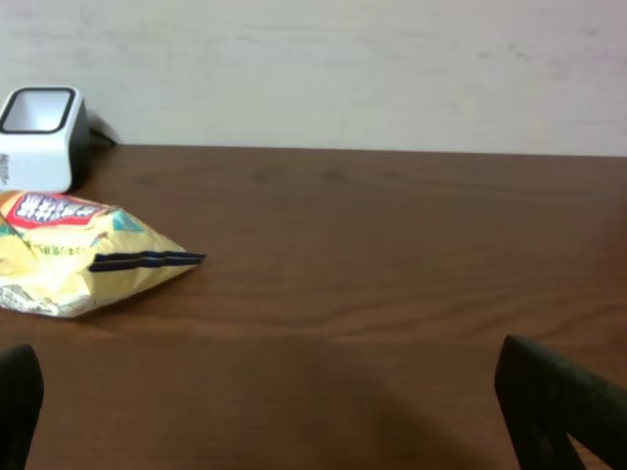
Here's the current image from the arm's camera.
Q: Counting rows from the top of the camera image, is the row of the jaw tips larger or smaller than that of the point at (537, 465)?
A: The row number is smaller for the jaw tips.
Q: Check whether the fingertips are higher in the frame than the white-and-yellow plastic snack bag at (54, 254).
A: No.
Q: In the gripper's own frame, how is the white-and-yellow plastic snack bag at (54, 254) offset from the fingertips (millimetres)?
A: Go 152 mm left, 87 mm down and 213 mm forward.
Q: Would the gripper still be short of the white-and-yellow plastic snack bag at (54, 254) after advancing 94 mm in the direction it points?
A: yes
